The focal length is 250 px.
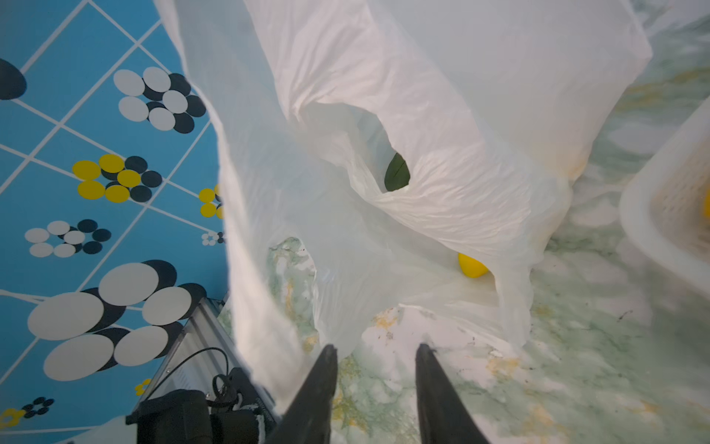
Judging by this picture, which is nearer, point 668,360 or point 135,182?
point 668,360

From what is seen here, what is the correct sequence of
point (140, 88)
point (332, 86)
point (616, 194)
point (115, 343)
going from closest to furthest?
point (332, 86)
point (616, 194)
point (140, 88)
point (115, 343)

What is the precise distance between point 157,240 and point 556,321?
0.633 metres

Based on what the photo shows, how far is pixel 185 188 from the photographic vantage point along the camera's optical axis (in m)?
0.480

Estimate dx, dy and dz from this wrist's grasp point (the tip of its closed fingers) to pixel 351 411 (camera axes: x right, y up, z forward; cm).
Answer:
(-2.8, -17.2, 20.4)

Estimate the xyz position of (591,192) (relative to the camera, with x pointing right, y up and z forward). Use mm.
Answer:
(235, 23, 270)

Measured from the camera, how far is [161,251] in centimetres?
47.6

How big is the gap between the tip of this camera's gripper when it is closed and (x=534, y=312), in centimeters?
23.0

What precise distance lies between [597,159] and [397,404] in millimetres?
343

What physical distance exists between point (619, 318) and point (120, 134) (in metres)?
0.687

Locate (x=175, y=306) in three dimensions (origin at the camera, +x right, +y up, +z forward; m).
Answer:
(-0.417, -0.179, 0.515)

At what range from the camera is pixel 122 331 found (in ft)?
1.515

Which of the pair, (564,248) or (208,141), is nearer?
(564,248)

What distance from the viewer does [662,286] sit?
0.214 metres

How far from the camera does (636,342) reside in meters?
0.208

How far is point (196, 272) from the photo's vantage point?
52.9 centimetres

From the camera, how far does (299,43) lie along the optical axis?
0.107 meters

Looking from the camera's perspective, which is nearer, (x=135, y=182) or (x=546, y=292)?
(x=546, y=292)

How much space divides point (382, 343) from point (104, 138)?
0.514 meters

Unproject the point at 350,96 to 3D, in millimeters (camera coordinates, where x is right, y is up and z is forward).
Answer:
(-11, 53, 117)

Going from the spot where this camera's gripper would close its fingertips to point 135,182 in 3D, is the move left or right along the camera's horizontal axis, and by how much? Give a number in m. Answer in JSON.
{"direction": "left", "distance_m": 0.414}

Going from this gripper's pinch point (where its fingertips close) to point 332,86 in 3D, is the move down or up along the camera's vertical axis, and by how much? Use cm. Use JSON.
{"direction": "up", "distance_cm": 10.7}

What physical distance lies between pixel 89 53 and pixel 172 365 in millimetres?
525

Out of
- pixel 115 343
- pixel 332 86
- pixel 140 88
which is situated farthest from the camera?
pixel 115 343

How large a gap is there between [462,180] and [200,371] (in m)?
0.566

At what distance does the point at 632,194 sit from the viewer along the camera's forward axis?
0.544 feet

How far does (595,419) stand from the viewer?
0.663 ft
